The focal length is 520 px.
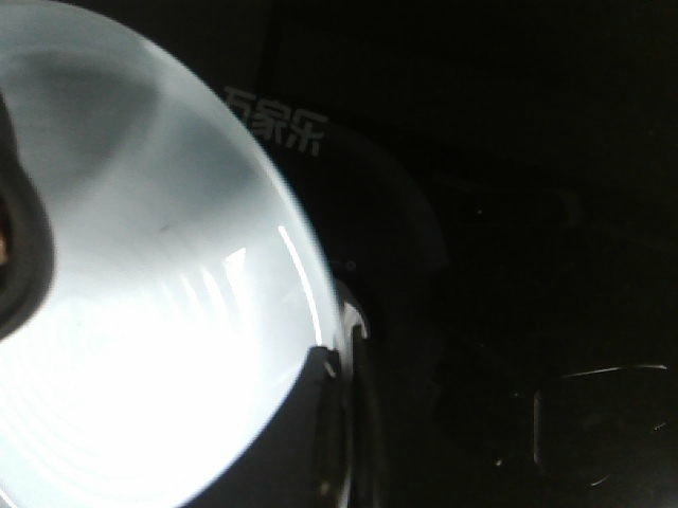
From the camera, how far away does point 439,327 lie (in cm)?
17.7

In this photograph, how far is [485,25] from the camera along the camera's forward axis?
16.6 centimetres

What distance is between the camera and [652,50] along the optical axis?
0.152 m

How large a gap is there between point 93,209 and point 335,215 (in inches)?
3.13

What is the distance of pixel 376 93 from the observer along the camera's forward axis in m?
0.178

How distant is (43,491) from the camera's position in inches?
5.79

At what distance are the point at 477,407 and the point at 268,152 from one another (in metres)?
0.113

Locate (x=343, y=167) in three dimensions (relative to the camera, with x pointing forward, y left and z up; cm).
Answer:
(18.3, -0.3, 2.6)

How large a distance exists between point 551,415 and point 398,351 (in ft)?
0.169

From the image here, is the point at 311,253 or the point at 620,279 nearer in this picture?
the point at 311,253

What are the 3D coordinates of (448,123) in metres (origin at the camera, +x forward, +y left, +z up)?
(0.171, -0.037, 0.039)

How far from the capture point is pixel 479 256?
0.561ft

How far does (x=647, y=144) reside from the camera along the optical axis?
15.4 centimetres

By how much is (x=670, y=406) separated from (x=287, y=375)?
0.378 feet

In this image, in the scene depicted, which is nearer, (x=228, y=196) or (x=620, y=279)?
(x=228, y=196)

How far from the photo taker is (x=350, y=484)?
0.097 m

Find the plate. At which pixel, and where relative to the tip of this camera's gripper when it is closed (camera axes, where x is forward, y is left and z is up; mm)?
(138, 318), offset (17, 53, 12)
